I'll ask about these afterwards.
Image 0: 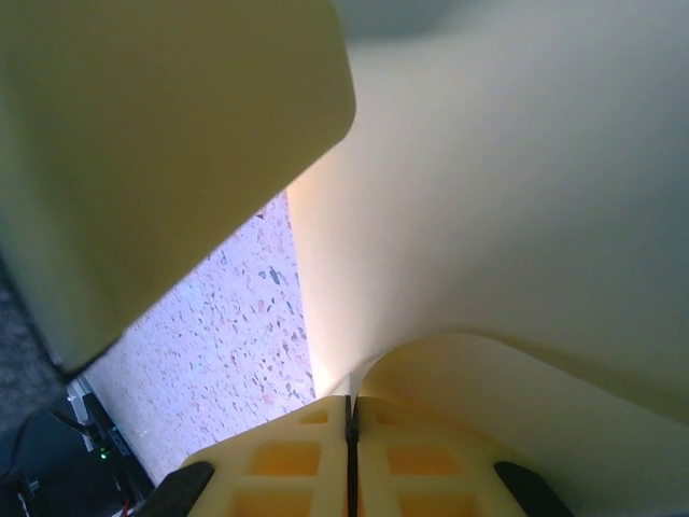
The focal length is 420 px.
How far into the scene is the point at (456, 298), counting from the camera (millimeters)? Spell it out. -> Seventy-two millimetres.
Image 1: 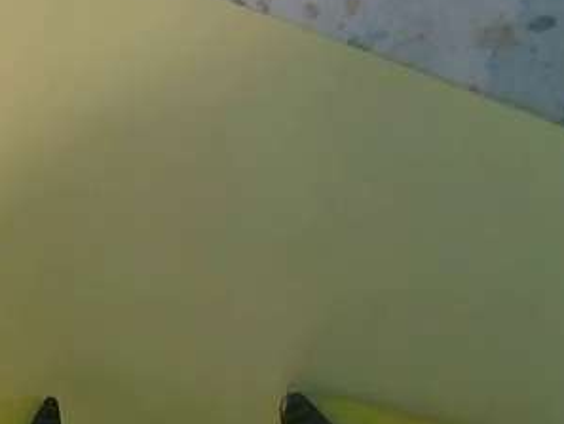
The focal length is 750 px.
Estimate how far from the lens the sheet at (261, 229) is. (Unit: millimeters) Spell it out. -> Ninety-two millimetres.
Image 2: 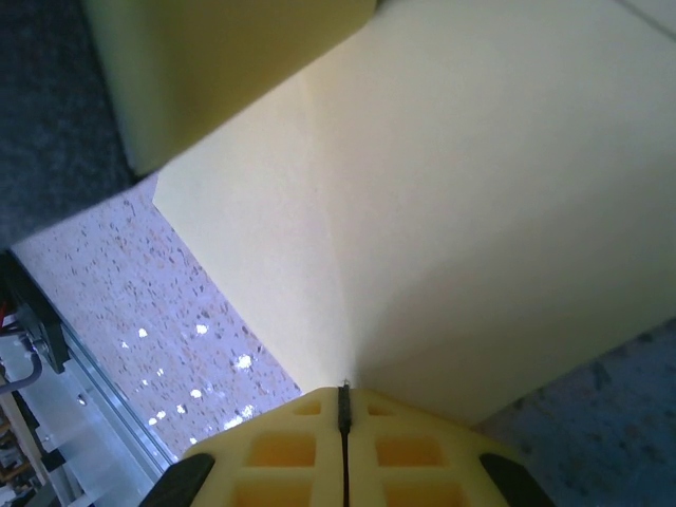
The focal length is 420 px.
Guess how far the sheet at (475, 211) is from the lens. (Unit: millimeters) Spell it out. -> Sixty-one millimetres.
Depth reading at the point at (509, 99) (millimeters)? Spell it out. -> Fifty-two millimetres.
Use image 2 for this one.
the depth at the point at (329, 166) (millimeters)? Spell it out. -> Seventy-six millimetres.
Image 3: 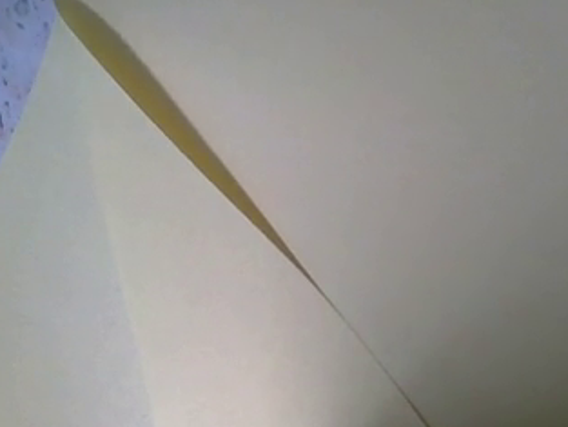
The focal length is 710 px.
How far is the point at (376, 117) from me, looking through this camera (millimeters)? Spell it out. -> Seventy-two millimetres.
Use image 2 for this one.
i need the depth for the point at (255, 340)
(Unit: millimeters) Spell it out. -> One hundred seventeen millimetres.
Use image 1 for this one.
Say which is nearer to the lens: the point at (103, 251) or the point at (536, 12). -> The point at (536, 12).
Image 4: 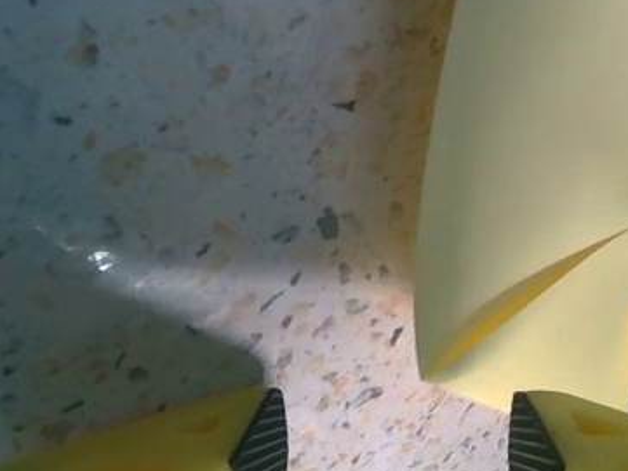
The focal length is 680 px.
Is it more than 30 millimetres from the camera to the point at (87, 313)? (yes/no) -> Yes.
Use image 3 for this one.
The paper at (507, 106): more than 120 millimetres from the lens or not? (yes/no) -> No.
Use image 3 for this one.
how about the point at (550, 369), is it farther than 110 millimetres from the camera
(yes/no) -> No.
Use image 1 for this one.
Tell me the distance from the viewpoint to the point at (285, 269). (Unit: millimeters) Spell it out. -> Ninety-two millimetres.
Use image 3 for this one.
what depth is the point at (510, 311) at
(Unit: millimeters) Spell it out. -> Sixty-five millimetres.
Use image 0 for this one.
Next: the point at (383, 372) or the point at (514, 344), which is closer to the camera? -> The point at (514, 344).
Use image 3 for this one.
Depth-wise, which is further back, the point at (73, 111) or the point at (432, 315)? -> The point at (73, 111).
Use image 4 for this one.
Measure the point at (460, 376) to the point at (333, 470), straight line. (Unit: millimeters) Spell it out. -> Twenty-seven millimetres.
